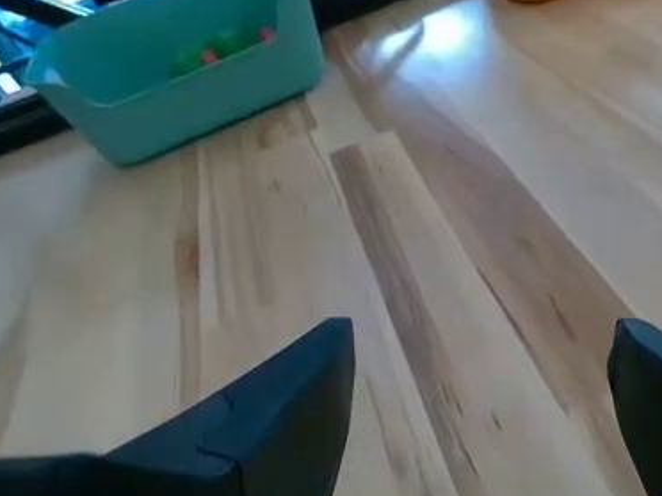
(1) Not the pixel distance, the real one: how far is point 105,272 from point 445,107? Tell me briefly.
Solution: The distance separating point 105,272 and point 445,107 is roughly 23cm.
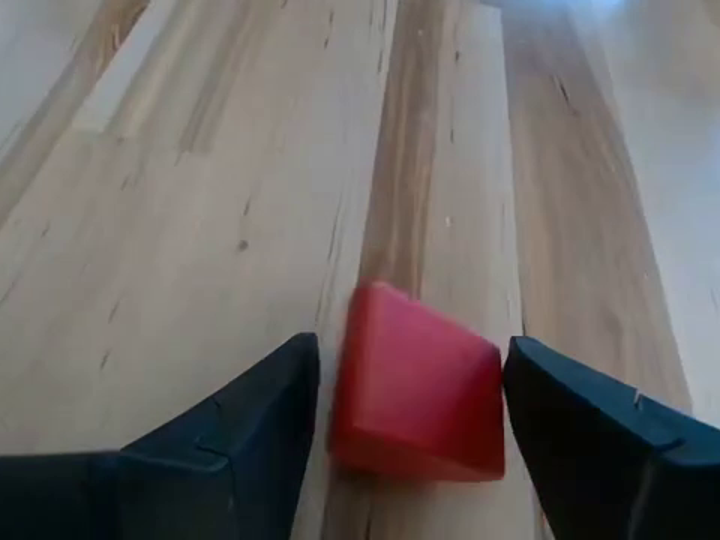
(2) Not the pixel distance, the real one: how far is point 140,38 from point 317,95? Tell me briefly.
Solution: The distance separating point 140,38 and point 317,95 is roughly 6cm.
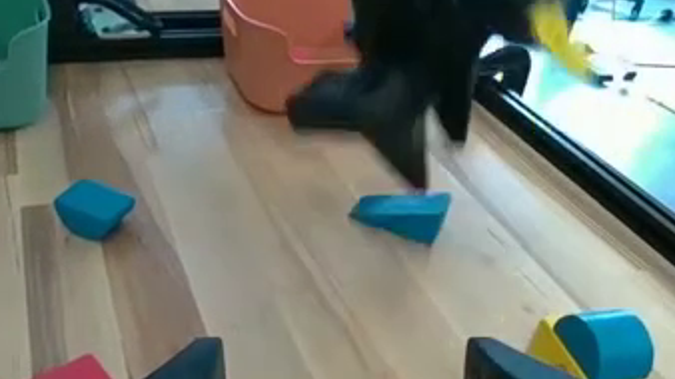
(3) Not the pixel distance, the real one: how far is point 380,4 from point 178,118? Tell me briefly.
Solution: The distance separating point 380,4 and point 178,118 is roughly 24cm.
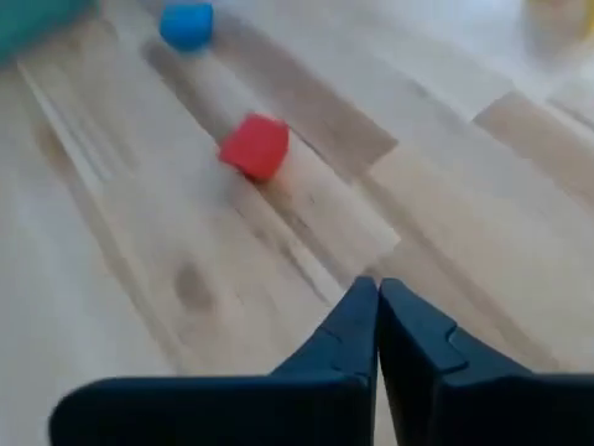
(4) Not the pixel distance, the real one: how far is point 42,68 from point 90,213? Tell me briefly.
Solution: The distance separating point 42,68 and point 90,213 is roughly 18cm.
